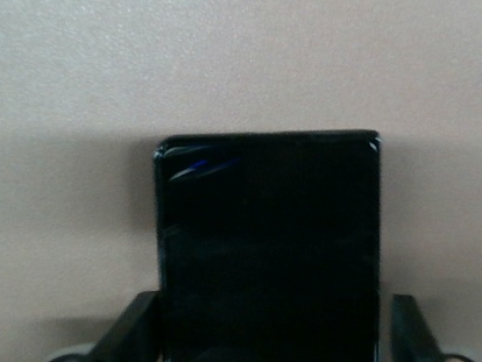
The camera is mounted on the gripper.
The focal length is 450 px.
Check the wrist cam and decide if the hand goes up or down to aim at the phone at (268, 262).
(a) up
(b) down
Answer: a
